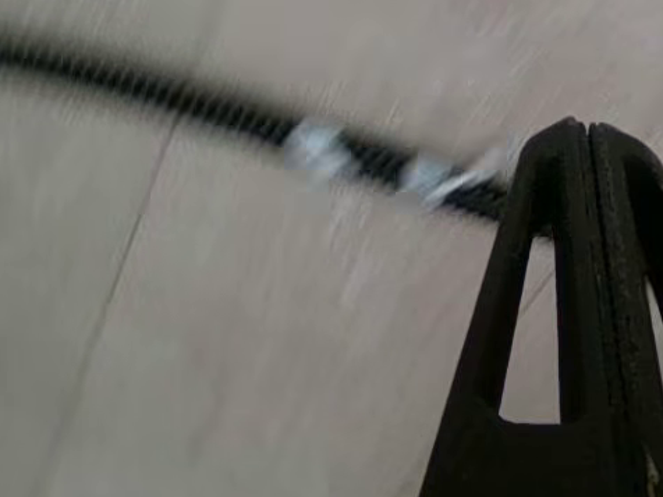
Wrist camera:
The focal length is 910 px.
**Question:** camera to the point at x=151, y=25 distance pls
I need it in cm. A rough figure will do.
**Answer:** Estimated at 46 cm.

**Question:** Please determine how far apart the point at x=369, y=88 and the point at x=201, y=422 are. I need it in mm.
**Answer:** Approximately 255 mm.

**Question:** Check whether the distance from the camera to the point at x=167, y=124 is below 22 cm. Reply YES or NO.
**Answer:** NO

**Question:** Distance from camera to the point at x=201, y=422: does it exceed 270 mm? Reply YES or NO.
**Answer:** YES

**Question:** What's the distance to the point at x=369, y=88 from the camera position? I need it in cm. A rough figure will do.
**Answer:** Estimated at 44 cm.

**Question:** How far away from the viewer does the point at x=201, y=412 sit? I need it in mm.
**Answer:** 584 mm, roughly.

